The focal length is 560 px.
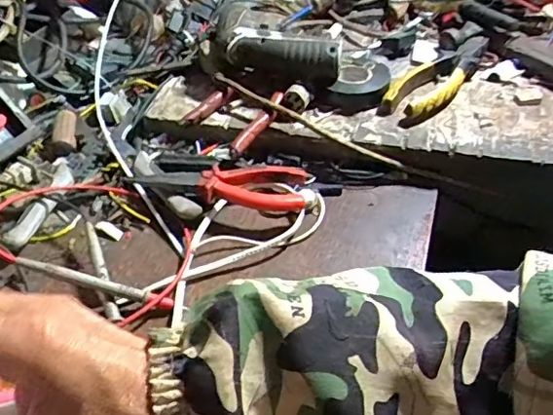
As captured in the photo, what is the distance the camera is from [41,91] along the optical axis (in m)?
0.609

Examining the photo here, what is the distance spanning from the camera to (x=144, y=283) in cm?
42.9

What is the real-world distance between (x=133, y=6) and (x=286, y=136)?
331 millimetres

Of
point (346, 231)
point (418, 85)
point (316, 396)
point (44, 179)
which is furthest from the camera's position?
point (418, 85)

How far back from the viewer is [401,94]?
1.798 feet

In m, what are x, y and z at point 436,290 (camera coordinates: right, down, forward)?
(0.094, 0.049, 0.324)

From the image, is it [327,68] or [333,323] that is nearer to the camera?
[333,323]

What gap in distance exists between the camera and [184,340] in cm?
28.5

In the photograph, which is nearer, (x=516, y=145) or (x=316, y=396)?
(x=316, y=396)

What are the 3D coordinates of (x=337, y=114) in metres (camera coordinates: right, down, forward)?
(0.059, -0.090, 0.538)

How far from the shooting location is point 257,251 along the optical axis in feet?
1.446

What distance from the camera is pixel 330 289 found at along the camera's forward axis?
1.015 ft

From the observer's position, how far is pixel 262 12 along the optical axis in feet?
2.446

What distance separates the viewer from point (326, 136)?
51.1 centimetres

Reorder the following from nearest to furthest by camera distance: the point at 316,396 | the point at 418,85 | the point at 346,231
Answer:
the point at 316,396 < the point at 346,231 < the point at 418,85

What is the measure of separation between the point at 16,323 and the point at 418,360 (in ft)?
0.648

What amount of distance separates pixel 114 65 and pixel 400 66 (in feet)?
1.077

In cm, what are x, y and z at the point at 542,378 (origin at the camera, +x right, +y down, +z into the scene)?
(14.2, 9.1, 29.6)

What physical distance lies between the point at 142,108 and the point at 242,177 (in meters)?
0.175

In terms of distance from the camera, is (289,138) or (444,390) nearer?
(444,390)

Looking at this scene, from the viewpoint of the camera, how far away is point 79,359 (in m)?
0.249

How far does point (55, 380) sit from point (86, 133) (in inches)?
14.21

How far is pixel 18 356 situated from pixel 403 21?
1.953 feet
